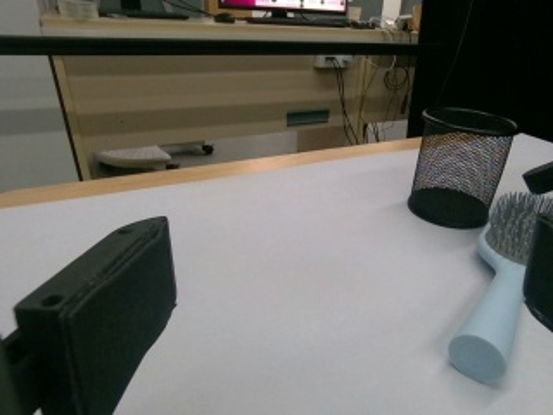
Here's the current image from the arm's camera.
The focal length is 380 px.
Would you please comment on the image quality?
The image is somewhat soft and grainy, with fairly dim indoor lighting.

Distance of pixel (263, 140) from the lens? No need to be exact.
roughly 2350 millimeters

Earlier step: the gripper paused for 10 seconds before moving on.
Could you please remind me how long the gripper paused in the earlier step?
The gripper paused for 10 seconds.

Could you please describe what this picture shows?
A robot gripper is over a white tabletop holding a hairbrush and a mesh cup, with a desk and cables in the background.

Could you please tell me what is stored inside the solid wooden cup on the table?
The cup is black mesh, not wood.

